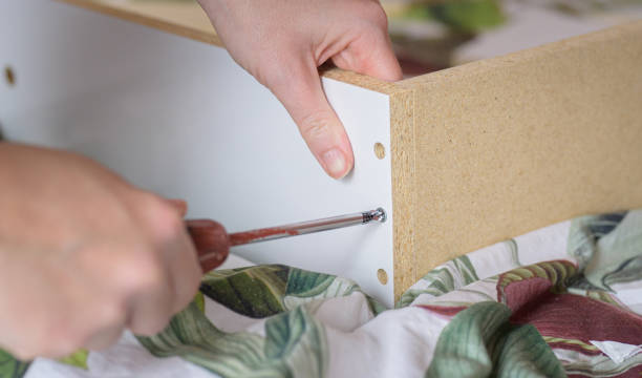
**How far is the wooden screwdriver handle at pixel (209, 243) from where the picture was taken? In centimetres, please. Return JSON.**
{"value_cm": 55.4}

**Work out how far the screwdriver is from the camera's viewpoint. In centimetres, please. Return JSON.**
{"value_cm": 55.9}

